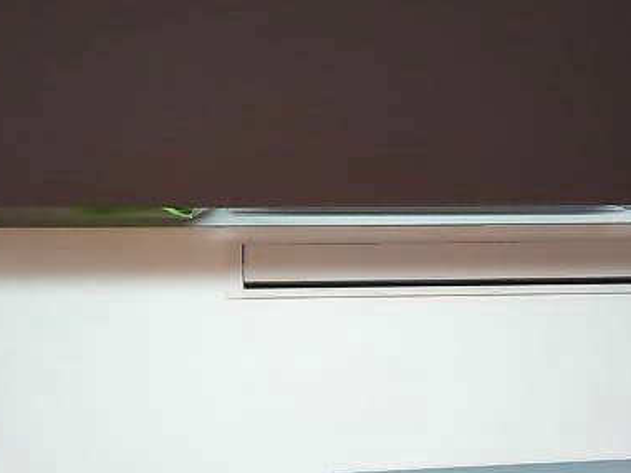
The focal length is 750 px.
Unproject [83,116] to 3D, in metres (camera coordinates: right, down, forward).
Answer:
(-0.197, -0.102, 0.648)

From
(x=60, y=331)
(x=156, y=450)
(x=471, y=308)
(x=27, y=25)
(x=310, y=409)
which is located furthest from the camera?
(x=27, y=25)

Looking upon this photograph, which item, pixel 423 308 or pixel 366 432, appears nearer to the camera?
pixel 366 432

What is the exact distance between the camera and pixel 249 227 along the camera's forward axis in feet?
2.289

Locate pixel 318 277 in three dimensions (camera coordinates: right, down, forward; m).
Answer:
(0.003, 0.032, 0.598)

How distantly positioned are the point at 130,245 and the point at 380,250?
0.216 meters

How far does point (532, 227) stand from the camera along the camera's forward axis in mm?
720

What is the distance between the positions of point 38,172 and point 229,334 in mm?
274

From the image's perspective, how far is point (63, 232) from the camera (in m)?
0.670

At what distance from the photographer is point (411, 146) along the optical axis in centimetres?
68.3

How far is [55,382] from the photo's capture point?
17.41 inches

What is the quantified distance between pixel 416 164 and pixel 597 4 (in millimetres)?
195

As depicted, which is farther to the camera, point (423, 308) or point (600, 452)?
point (423, 308)

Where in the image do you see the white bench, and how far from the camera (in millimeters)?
[12,439], 390 millimeters

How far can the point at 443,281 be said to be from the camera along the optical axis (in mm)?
595

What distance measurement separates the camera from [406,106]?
2.191 feet

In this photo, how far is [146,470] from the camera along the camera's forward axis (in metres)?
0.370

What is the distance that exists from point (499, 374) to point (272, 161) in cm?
30.4
